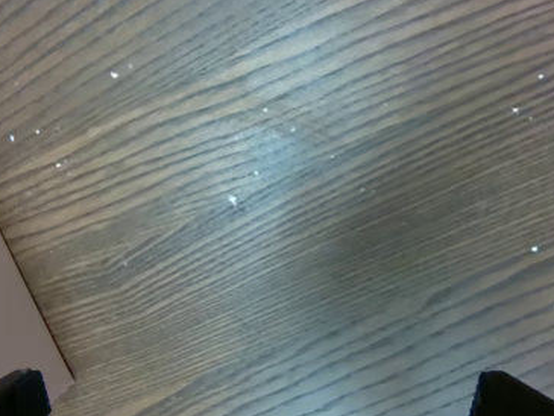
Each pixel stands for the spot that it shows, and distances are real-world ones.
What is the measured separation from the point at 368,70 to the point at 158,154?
12.5cm

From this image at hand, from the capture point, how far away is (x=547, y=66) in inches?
10.09

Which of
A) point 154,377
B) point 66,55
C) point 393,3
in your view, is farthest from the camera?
point 154,377

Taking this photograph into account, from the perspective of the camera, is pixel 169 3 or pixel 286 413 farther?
pixel 286 413

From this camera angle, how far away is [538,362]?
10.94 inches

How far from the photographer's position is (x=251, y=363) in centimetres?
29.5

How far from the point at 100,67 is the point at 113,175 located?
0.062m

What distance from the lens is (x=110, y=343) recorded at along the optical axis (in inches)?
11.93

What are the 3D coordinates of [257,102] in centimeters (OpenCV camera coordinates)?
(-1.1, -5.8, 27.3)

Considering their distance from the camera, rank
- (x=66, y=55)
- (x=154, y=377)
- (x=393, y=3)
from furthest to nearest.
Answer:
(x=154, y=377) → (x=66, y=55) → (x=393, y=3)

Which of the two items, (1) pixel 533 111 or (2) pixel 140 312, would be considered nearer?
(1) pixel 533 111

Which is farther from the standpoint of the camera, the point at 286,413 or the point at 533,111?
the point at 286,413

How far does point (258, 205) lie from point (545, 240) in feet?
0.509

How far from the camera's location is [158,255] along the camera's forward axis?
292mm

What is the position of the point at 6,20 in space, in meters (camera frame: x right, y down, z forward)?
(-0.159, -0.110, 0.281)

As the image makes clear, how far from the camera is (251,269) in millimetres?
287

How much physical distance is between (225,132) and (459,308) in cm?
16.3

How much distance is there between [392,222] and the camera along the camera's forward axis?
0.275 metres

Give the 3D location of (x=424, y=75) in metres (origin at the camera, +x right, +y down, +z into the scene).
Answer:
(0.077, -0.069, 0.263)

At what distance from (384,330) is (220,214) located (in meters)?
0.115

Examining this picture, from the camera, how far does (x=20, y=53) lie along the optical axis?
28.3 cm

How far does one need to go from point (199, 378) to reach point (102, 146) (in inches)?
6.01

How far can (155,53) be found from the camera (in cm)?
27.5
